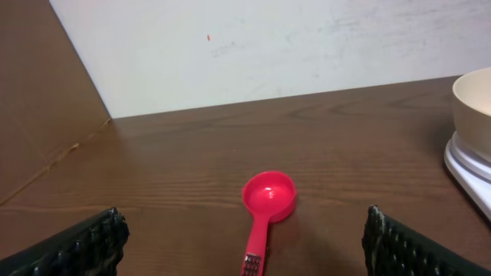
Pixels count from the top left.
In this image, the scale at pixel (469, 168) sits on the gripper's right.
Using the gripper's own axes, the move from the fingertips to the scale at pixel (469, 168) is 9.6in to the right, 3.0in down and 6.3in forward.
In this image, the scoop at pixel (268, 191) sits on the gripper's right.
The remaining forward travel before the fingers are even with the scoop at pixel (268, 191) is 7.6in.
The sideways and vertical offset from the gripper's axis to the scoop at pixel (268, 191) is 1.1in to the right and 5.3in down.
